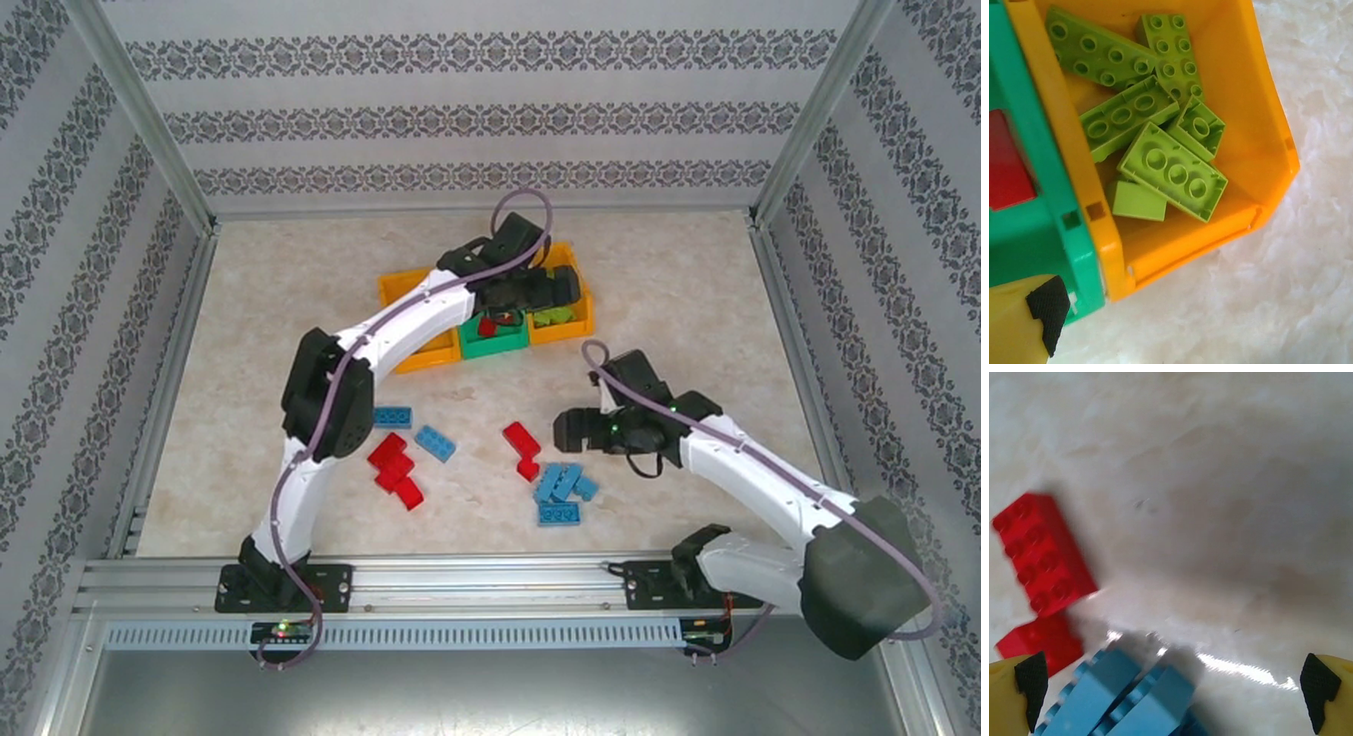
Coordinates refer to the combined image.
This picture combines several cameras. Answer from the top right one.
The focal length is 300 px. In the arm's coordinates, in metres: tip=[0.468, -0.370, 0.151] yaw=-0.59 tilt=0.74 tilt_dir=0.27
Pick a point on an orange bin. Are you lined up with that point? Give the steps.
Orange bin: pixel (1274, 125)
Where the gripper would land if lowered straight down: (1134, 254)
Error right in the image ≈ 0.069 m
Error up in the image ≈ 0.074 m
Image right, in the arm's axes = (cos(yaw), sin(yaw)) = (cos(-0.59), sin(-0.59)) = (0.831, -0.556)
Image up, in the arm's axes = (-sin(yaw), cos(yaw)) = (0.556, 0.831)
Move = error right · image right + error up · image up = 0.069 · (0.831, -0.556) + 0.074 · (0.556, 0.831) = (0.098, 0.023) m
New position = tip + move = (0.468, -0.370) + (0.098, 0.023) = (0.566, -0.347) m
Distance to move = √(0.098² + 0.023²) = 0.101 m
Lined up (within 0.02 m)? 0.101 ≥ 0.02, so no
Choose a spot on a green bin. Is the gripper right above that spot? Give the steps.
Green bin: pixel (1044, 179)
Where the gripper would land if lowered straight down: (1134, 254)
Error right in the image ≈ -0.047 m
Error up in the image ≈ 0.037 m
Image right, in the arm's axes = (cos(yaw), sin(yaw)) = (cos(-0.59), sin(-0.59)) = (0.831, -0.556)
Image up, in the arm's axes = (-sin(yaw), cos(yaw)) = (0.556, 0.831)
Move = error right · image right + error up · image up = -0.047 · (0.831, -0.556) + 0.037 · (0.556, 0.831) = (-0.018, 0.057) m
New position = tip + move = (0.468, -0.370) + (-0.018, 0.057) = (0.450, -0.313) m
Distance to move = √((-0.018)² + 0.057²) = 0.060 m
Lined up (within 0.02 m)? 0.060 ≥ 0.02, so no
